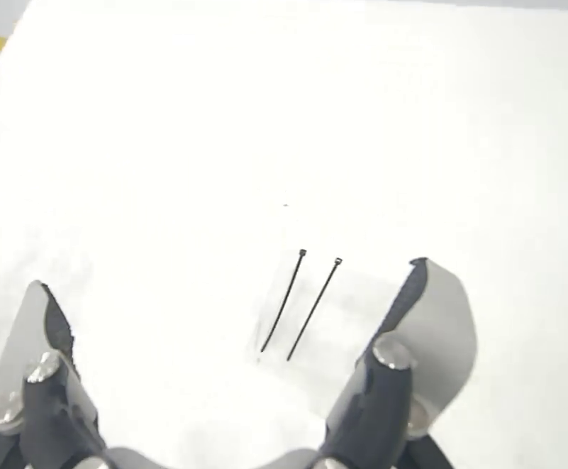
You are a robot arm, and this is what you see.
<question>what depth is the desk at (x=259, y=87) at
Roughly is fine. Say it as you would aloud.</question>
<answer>thirty-five centimetres</answer>
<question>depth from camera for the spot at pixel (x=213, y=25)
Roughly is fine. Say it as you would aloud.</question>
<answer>thirty-nine centimetres</answer>
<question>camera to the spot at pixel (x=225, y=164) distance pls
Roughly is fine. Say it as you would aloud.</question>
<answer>thirty-three centimetres</answer>
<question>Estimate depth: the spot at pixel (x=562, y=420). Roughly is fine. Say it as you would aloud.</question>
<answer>twenty-three centimetres</answer>
